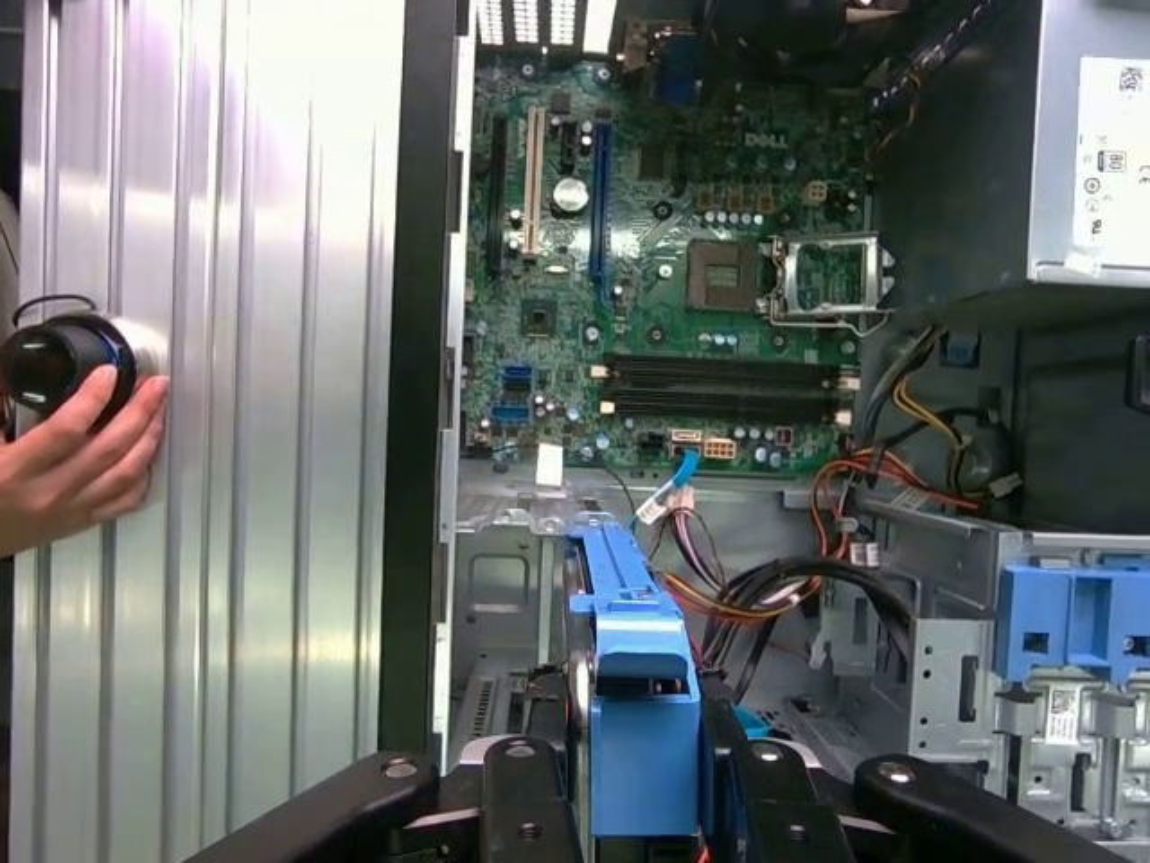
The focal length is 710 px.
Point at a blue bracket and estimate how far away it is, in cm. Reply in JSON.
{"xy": [644, 700], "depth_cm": 13.6}
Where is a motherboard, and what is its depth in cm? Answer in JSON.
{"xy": [633, 216], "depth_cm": 43.0}
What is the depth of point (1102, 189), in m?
0.295
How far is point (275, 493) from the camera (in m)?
0.447
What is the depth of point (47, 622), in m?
0.443
